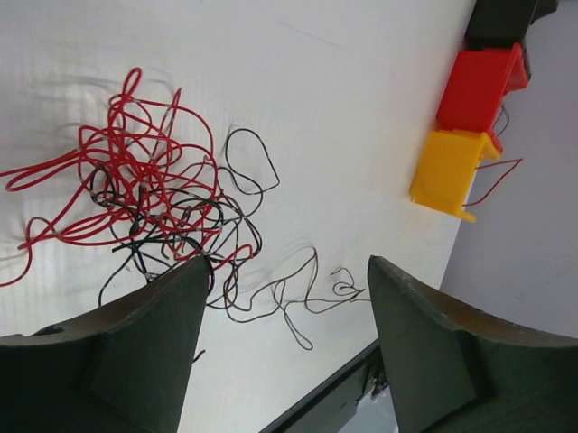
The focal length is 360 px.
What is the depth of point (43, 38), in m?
0.161
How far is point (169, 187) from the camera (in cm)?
22.7
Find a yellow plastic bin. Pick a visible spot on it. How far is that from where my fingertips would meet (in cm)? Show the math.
Where the fingertips would meet: at (287, 262), depth ≈ 14.9 cm
Yellow plastic bin: at (452, 155), depth ≈ 50.4 cm
Ahead = object depth - fingertip depth = 50.4 - 14.9 = 35.5 cm
Right of the fingertips ≈ 23.3 cm
Down from the fingertips ≈ -11.2 cm
Straight-line distance = sqrt(ahead^2 + right^2 + down^2) = sqrt(35.5^2 + 23.3^2 + (-11.2)^2) = 43.9 cm
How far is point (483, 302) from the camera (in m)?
0.891
